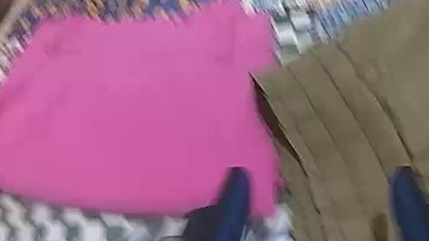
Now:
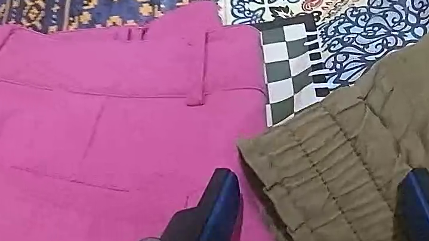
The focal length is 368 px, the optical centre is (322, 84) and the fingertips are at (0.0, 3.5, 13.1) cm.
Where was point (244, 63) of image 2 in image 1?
[262, 45]
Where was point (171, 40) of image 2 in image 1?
[205, 29]
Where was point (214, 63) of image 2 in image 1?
[239, 46]
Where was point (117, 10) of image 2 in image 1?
[165, 8]
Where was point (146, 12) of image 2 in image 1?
[187, 9]
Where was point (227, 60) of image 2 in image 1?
[249, 43]
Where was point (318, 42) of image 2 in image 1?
[318, 27]
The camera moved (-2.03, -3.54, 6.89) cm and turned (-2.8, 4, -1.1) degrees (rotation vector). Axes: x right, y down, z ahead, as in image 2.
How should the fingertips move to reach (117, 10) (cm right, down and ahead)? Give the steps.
Match in image 1: (165, 8)
Lens distortion: noticeable, but triangulation still works here
Corrected for the turn = (165, 8) rotated by (2.8, -4, 1.1) degrees = (133, -17)
Disparity in y = -17 - 10 = -27 px
Pixels from centre = -17 - 84 = -101 px
Depth = (focal length * move down - pixels from centre * move ahead) / disparity = (368 * (-3.54) - (-101) * 6.89) / (-27) = (-1302.72 - (-695.89)) / (-27) = -606.83 / (-27) = 22.5 cm
Right of the camera ≈ -14.4 cm
Down from the camera ≈ -5.2 cm
From the fingertips = (right, down, depth) - fingertips = (-14.4, -5.2, 22.5) - (0.0, 3.5, 13.1) = (-14.4, -8.7, 9.4) cm
Between the fingers? no
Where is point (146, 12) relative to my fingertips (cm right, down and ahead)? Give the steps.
Match in image 1: (187, 9)
Lens distortion: noticeable, but triangulation still works here
Corrected for the turn = (187, 9) rotated by (2.8, -4, 1.1) degrees = (157, -15)
Disparity in y = -15 - 12 = -27 px
Pixels from centre = -15 - 84 = -99 px
Depth = (focal length * move down - pixels from centre * move ahead) / disparity = (368 * (-3.54) - (-99) * 6.89) / (-27) = (-1302.72 - (-682.11)) / (-27) = -620.61 / (-27) = 23.0 cm
Right of the camera ≈ -12.2 cm
Down from the camera ≈ -5.0 cm
From the fingertips = (right, down, depth) - fingertips = (-12.2, -5.0, 23.0) - (0.0, 3.5, 13.1) = (-12.2, -8.5, 9.9) cm
Between the fingers? no
